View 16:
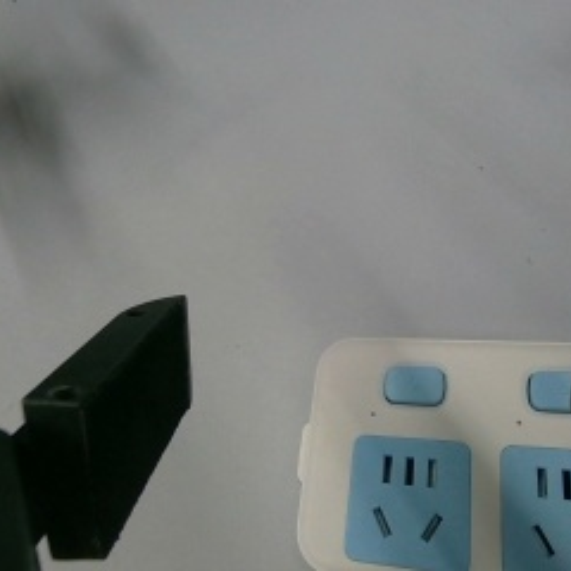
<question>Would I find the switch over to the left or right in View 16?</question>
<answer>Right.</answer>
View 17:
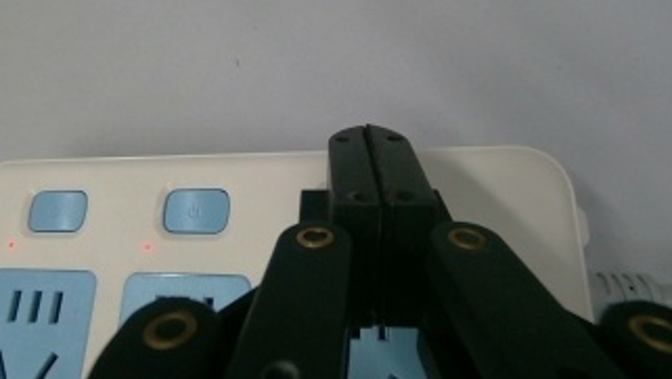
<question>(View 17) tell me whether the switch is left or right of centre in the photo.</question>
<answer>Left.</answer>
